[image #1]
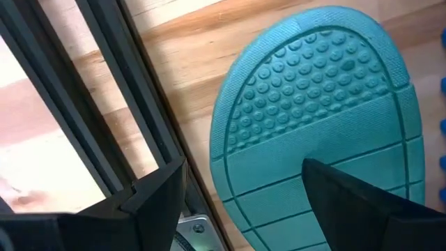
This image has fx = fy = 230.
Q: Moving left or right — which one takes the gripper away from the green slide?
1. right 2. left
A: 2.
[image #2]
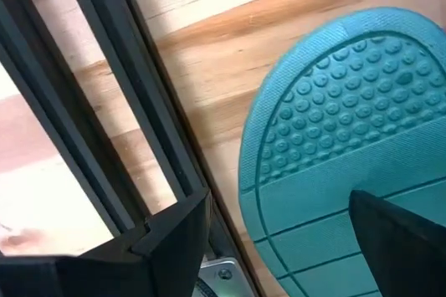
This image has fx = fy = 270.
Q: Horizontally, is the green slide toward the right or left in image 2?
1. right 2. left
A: 1.
